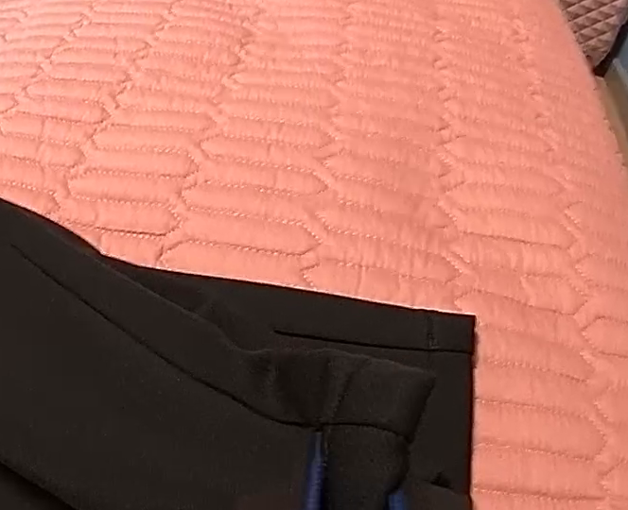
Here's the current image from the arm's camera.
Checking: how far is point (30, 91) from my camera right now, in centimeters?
Roughly 34.4 centimeters.
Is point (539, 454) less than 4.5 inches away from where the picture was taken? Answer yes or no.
No
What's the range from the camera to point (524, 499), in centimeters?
It's 20.3 centimeters away.
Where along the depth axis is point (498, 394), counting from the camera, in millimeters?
Maybe 230 millimeters.
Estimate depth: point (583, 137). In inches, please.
Around 13.8 inches.
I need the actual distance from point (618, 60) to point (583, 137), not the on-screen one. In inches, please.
Looks like 45.0 inches.
